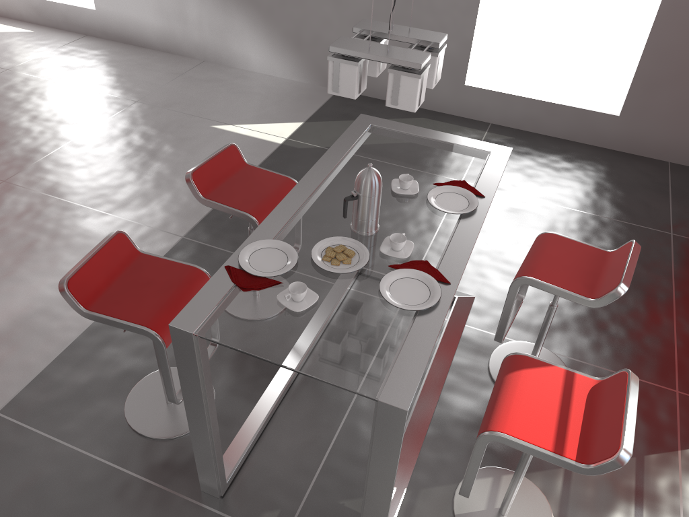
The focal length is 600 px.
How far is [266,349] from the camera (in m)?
1.83

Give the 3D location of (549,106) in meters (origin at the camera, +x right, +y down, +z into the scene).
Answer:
(1.74, -1.30, 5.08)

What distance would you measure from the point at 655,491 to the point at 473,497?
0.82 metres

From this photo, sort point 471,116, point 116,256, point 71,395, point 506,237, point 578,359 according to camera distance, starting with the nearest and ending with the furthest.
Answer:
point 116,256
point 71,395
point 578,359
point 506,237
point 471,116

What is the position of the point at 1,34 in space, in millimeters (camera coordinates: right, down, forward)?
(-3710, -2421, 6458)

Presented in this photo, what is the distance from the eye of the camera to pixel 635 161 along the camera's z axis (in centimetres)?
495

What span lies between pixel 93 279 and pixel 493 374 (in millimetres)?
1975

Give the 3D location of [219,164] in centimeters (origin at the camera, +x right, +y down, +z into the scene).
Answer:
(-64, -48, 303)

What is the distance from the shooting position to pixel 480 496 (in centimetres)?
256

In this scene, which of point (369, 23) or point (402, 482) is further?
point (402, 482)

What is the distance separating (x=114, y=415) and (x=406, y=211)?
166cm

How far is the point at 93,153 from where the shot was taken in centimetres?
462

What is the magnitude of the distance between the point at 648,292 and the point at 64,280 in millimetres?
3251

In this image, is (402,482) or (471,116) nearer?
(402,482)

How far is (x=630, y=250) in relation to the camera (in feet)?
8.42

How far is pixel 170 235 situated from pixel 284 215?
173cm

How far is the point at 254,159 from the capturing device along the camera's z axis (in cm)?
467

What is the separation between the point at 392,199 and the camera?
8.24ft

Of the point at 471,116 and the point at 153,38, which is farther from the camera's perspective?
the point at 153,38

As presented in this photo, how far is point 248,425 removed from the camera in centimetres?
276

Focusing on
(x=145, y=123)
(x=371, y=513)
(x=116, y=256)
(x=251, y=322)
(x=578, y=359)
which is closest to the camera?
(x=251, y=322)

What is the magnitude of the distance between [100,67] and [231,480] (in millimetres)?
4794

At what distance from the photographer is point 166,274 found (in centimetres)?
247
